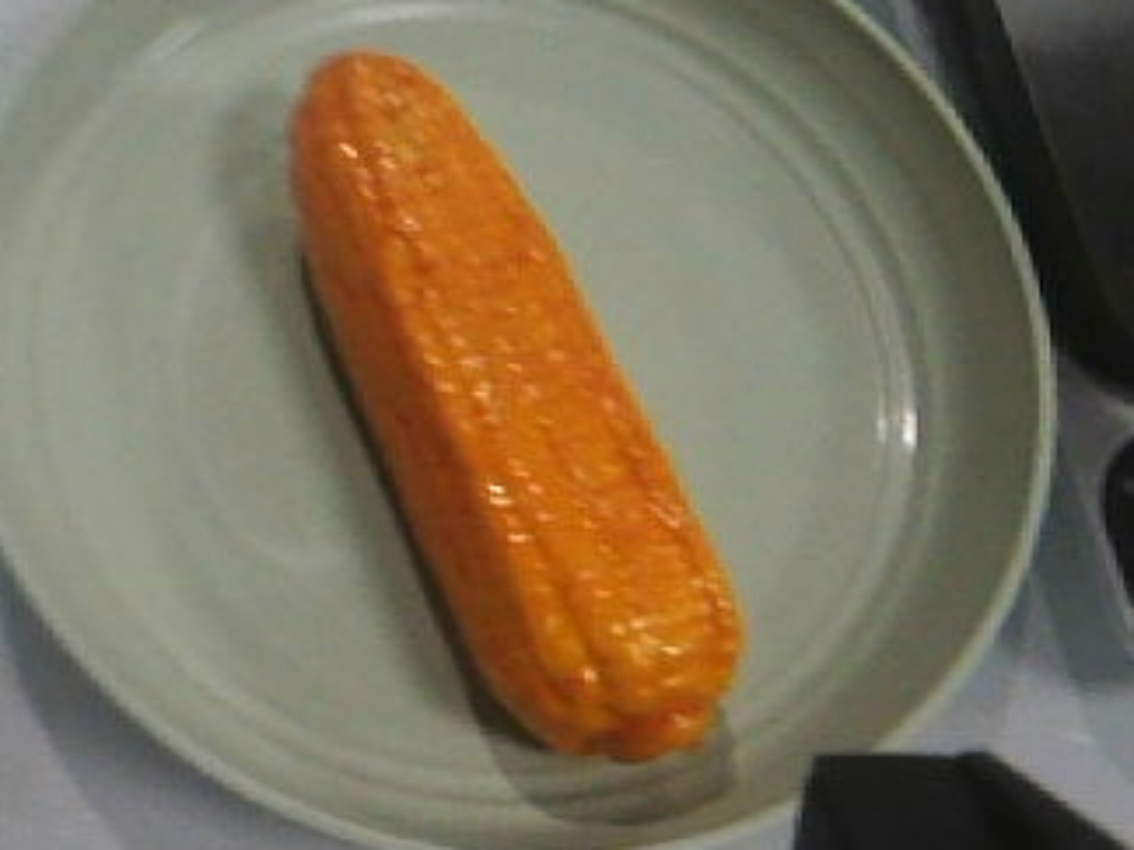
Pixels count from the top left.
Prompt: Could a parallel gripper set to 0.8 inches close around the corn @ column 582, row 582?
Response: No.

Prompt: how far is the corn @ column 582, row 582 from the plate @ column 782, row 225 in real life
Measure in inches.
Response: 4

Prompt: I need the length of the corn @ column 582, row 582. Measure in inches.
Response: 5

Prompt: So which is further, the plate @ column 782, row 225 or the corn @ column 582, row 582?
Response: plate

